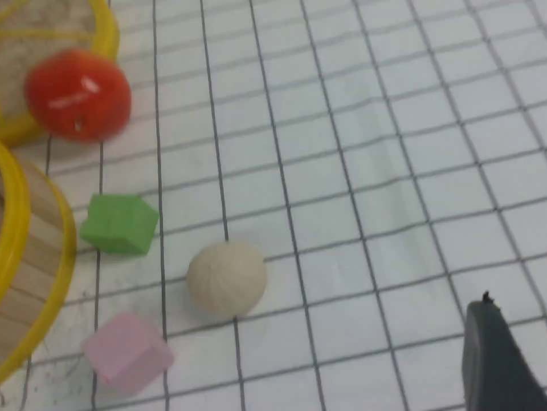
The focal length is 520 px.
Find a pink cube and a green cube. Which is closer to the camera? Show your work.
Pink cube: pixel (127, 351), depth ≈ 30.5 cm
Green cube: pixel (119, 224), depth ≈ 35.3 cm
Comparison: 30.5 < 35.3
Closer: pink cube
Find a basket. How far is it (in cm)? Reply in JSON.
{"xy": [19, 226], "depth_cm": 33.3}
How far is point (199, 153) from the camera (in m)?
0.416
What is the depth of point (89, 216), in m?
0.360
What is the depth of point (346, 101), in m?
0.420
